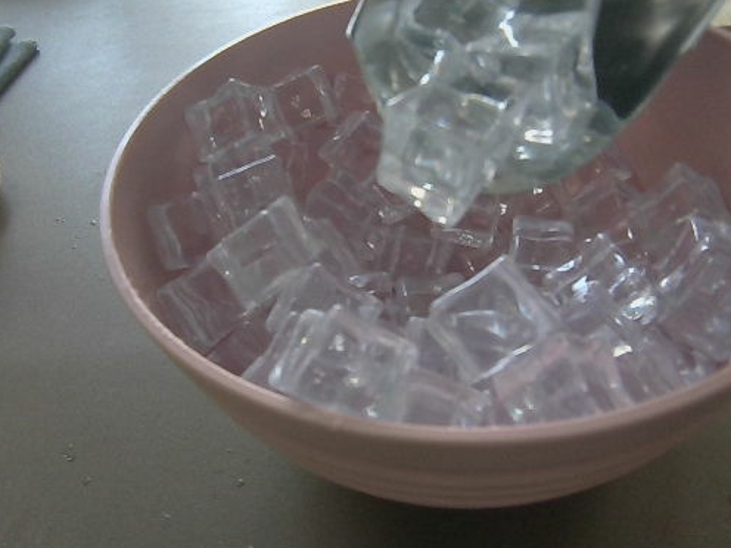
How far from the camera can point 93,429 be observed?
0.827ft

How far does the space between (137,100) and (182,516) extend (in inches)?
11.17

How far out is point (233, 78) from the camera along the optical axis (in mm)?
247

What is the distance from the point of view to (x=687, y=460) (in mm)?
222

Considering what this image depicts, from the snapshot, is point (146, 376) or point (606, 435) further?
point (146, 376)

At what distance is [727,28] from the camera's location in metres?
0.380

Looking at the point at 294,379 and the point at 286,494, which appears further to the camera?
the point at 286,494

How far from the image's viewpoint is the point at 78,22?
20.32 inches

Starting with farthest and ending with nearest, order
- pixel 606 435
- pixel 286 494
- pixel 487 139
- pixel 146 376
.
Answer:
1. pixel 146 376
2. pixel 286 494
3. pixel 487 139
4. pixel 606 435

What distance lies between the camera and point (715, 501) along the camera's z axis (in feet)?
0.696

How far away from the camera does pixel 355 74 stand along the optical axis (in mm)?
270

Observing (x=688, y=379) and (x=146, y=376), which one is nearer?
(x=688, y=379)

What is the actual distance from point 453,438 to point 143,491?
0.147 metres

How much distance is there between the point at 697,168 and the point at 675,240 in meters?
0.037

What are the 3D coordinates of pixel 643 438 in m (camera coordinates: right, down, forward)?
(0.056, 0.033, 0.140)

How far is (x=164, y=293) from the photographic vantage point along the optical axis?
19.7 cm

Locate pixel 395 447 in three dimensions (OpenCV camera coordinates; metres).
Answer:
(0.006, 0.033, 0.131)

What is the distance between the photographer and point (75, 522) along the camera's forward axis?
0.743ft

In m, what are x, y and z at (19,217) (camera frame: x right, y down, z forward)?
(-0.178, -0.029, 0.350)

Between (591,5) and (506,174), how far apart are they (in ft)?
0.168

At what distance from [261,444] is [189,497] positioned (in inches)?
1.17

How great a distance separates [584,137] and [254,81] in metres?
0.123

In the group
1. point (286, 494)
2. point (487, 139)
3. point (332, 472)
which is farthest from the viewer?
point (286, 494)
